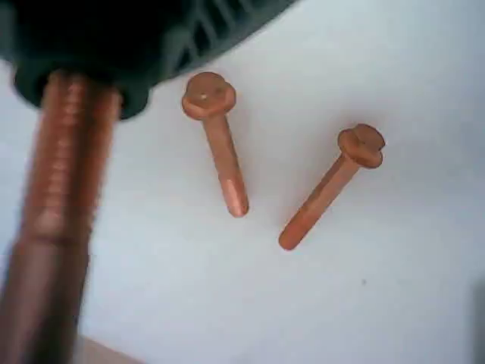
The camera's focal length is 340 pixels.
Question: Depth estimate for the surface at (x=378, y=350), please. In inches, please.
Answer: 8.4 inches

